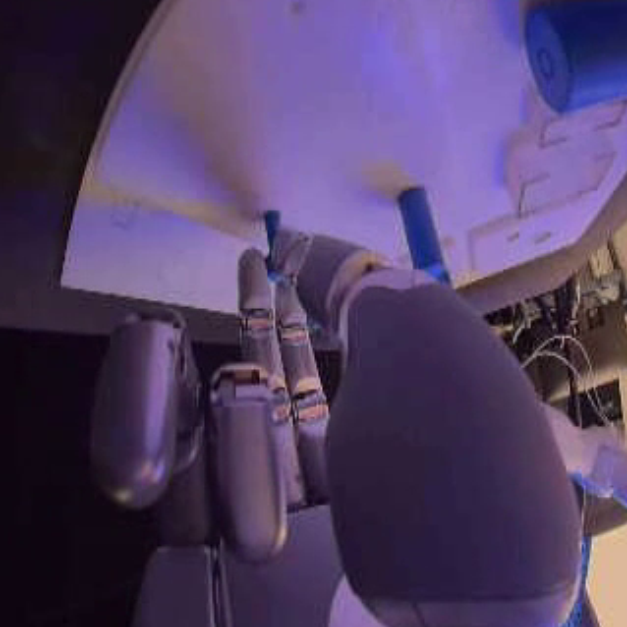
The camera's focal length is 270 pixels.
Question: How far do you reckon the surface at (x=358, y=81) is from the surface at (x=525, y=230) (cm)? Just the number.
Answer: 20.6

Question: what is distance of the surface at (x=311, y=221) to the camera
[cm] Just the number.
Answer: 15.8

Question: closer to camera: the surface at (x=445, y=168) or the surface at (x=262, y=97)?
Answer: surface at (x=262, y=97)

Question: How far from the camera would you say the surface at (x=525, y=230) is (cm)? Just the number.
Answer: 19.0

Question: What's the distance to the surface at (x=358, y=81) from the camera position (cm)? Just the number.
Answer: 8.5

Question: In terms of depth, which comes first from the camera: the surface at (x=230, y=291) or the surface at (x=478, y=160)?
Answer: surface at (x=478, y=160)

